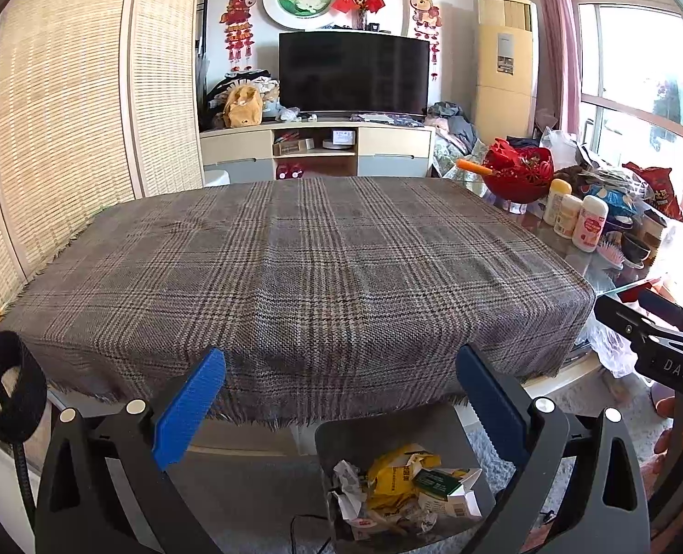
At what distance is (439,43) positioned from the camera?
1.562 metres

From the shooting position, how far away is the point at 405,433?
40.0 cm

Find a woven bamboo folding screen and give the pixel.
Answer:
[66, 108]

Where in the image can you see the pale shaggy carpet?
(268, 545)

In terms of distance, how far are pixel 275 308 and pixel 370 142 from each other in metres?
1.518

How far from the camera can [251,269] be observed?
339mm

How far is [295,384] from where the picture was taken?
26.9 centimetres

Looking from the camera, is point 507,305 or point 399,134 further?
point 399,134

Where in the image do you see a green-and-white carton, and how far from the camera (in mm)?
(440, 483), 273 mm

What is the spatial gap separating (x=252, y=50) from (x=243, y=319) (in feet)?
7.131

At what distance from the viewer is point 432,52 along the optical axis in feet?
5.286

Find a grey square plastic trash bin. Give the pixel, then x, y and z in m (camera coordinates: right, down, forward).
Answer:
(341,435), at (0.001, 0.261, 0.413)

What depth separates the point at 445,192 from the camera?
0.610 meters

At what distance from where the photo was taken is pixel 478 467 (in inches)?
11.06

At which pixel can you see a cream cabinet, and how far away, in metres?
[316,150], 1.624 metres

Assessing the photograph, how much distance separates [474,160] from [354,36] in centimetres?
119.1

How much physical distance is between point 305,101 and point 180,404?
2.041m

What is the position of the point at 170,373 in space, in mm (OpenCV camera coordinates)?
(-176, 101, 243)

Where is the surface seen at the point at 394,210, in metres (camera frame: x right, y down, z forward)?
(0.098, -0.122, 0.505)

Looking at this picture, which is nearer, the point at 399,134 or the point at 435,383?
the point at 435,383

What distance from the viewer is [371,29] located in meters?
1.490

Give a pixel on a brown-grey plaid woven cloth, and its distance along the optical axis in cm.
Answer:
(295,270), 33.9 cm

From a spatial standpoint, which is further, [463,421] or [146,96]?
[146,96]
